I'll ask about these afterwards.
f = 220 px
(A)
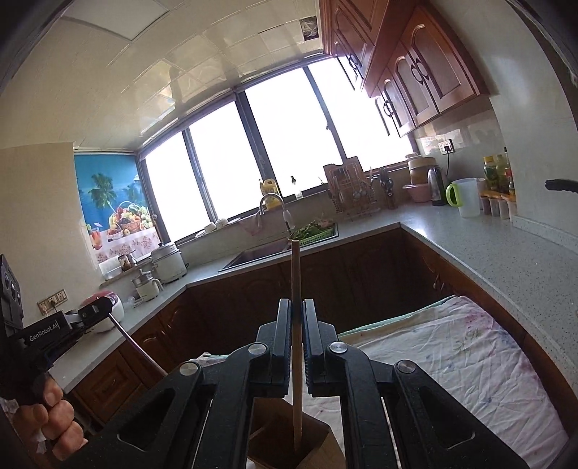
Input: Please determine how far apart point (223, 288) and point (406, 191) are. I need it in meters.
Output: 1.44 m.
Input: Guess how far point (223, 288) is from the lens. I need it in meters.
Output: 1.37 m.
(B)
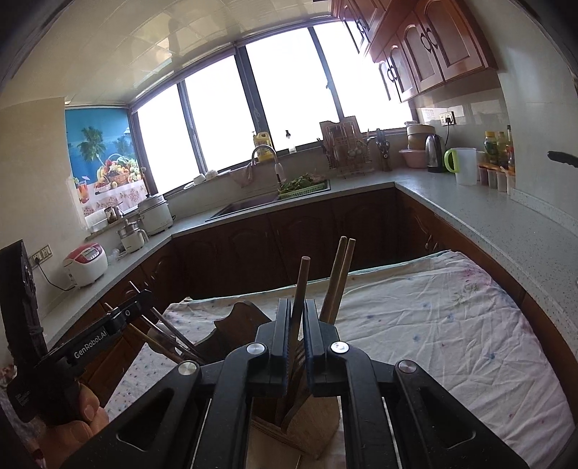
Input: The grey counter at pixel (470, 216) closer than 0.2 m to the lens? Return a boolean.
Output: False
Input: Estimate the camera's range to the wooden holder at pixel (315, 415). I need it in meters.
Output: 0.15 m.
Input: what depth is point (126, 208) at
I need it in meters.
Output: 1.63 m.
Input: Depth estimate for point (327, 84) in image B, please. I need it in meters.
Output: 1.46 m.
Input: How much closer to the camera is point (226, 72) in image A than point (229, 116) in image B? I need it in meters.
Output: 0.32 m.
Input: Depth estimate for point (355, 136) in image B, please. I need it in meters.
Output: 1.30 m.
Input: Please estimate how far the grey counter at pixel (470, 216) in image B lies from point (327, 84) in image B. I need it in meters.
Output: 1.62 m.
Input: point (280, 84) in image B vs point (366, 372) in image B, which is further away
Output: Point (280, 84) in image B.
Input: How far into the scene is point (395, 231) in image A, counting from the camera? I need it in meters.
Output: 1.10 m.
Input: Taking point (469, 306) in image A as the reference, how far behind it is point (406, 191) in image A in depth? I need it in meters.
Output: 1.06 m.
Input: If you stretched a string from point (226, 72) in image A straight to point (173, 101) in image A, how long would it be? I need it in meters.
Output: 0.54 m.
